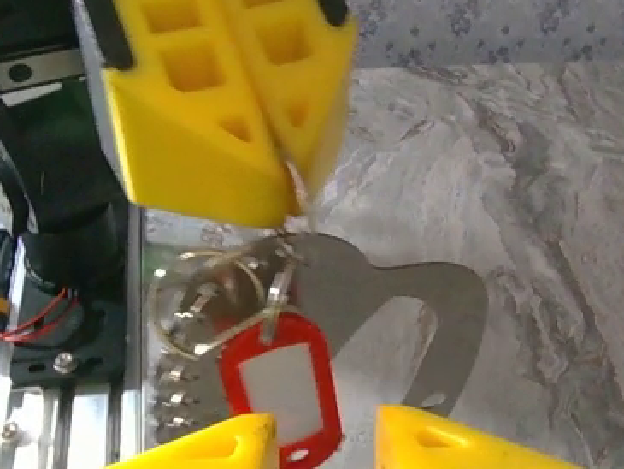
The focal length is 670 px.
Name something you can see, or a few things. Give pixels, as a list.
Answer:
- keyring [197,300]

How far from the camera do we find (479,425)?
0.430 meters

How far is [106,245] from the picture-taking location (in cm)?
45.0

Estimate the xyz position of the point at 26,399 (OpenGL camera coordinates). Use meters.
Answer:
(-0.177, -0.102, -0.422)

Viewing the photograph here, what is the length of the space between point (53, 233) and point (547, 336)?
1.127 feet

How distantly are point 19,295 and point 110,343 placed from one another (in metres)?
0.086

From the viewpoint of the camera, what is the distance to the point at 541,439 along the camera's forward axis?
1.397 feet

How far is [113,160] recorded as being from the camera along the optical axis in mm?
146

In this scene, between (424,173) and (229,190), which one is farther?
(424,173)

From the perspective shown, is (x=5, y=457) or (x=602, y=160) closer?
(x=5, y=457)

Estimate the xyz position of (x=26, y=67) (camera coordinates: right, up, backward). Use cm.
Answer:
(-7.3, 4.3, -17.0)

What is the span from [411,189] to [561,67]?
0.304 m

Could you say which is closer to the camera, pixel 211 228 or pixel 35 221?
pixel 35 221

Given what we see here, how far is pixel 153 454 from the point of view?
0.080 m

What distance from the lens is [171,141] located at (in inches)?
4.67

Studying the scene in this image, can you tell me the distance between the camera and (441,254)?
533 mm

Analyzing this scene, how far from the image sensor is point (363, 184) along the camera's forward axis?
23.06 inches

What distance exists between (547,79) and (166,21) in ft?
2.256
